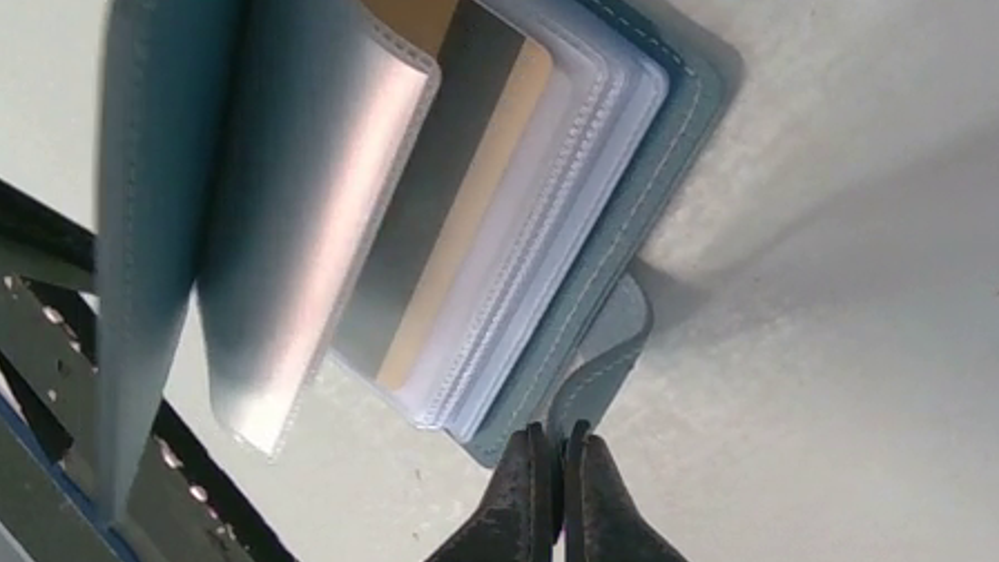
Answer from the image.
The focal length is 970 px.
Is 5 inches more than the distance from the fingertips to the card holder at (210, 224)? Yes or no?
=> yes
